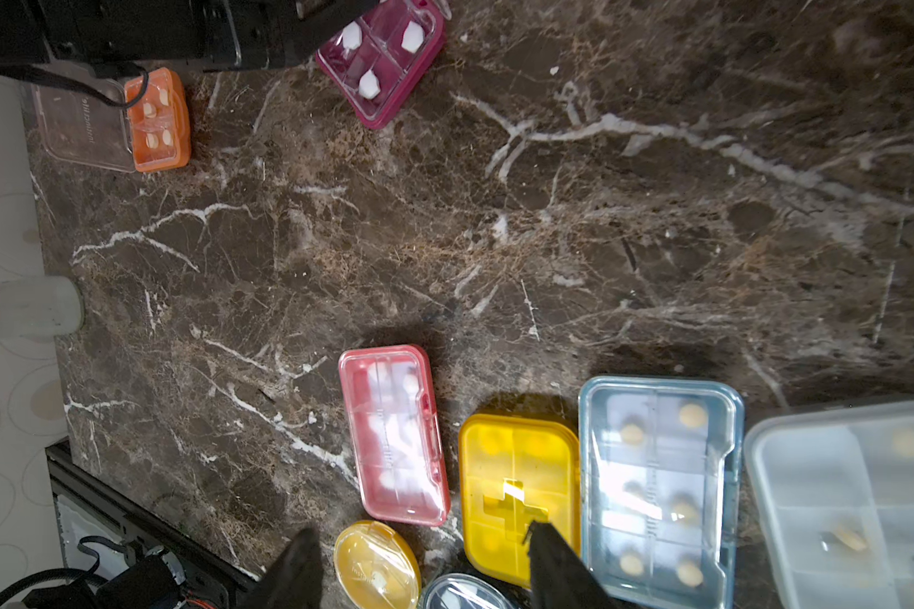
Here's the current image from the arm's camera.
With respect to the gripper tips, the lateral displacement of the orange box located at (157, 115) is 232 mm to the left.
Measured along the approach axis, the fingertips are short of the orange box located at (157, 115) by 297 mm.
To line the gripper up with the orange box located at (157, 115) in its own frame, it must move 100 mm up.
